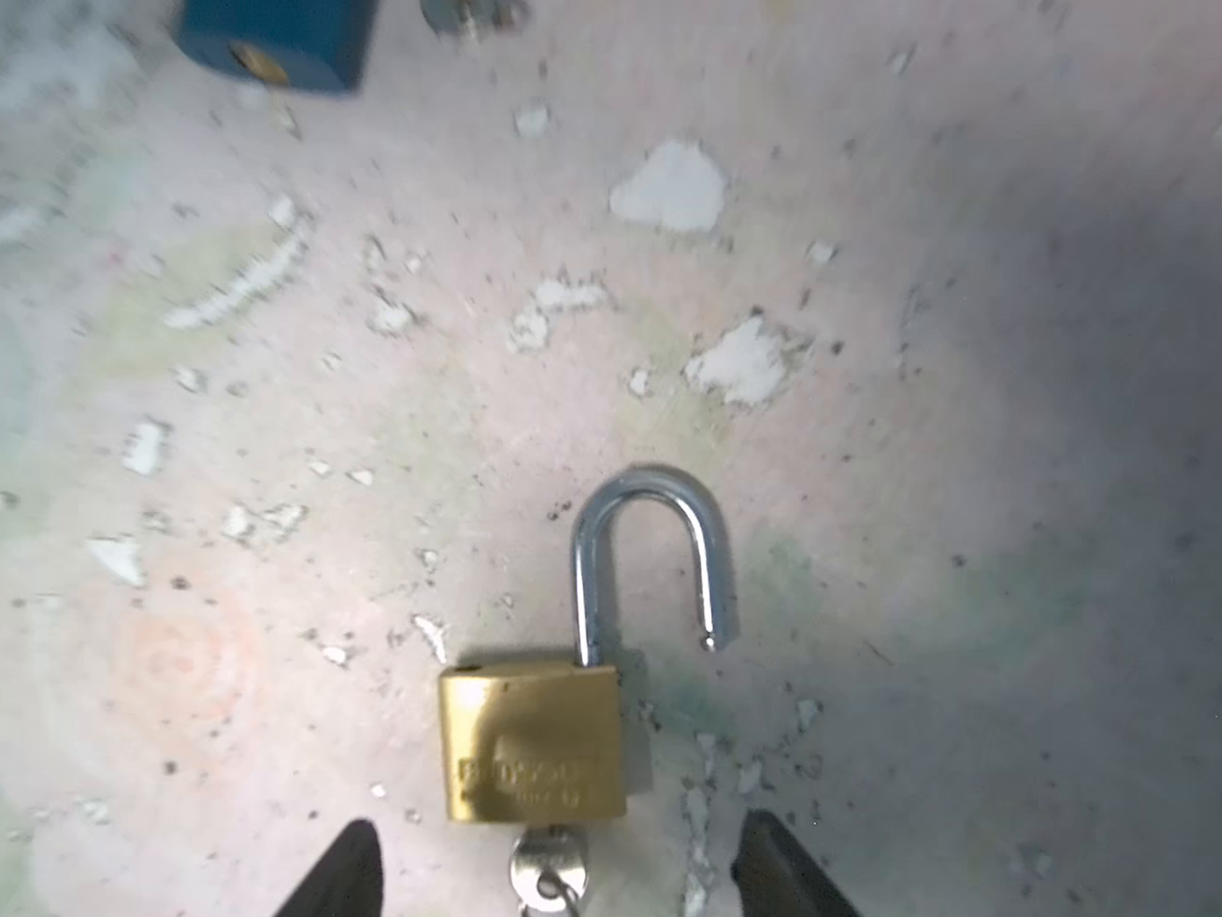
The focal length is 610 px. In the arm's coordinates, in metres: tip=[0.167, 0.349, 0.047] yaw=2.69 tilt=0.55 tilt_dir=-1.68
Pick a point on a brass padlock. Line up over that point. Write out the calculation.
Brass padlock: pixel (533, 743)
Where the gripper would land: (565, 796)
Error right in the image: about -0.007 m
Error up in the image: about 0.009 m
Image right, in the arm's axes = (cos(yaw), sin(yaw)) = (cos(2.69), sin(2.69)) = (-0.900, 0.436)
Image up, in the arm's axes = (-sin(yaw), cos(yaw)) = (-0.436, -0.900)
Move = error right * image right + error up * image up = -0.007 * (-0.900, 0.436) + 0.009 * (-0.436, -0.900) = (0.002, -0.011) m
Target = tip + move = (0.167, 0.349) + (0.002, -0.011) = (0.169, 0.338) m
Length of the move = sqrt(0.002^2 + (-0.011)^2) = 0.011 m
Lined up to begin with (within 0.02 m)? 0.011 < 0.02, so yes
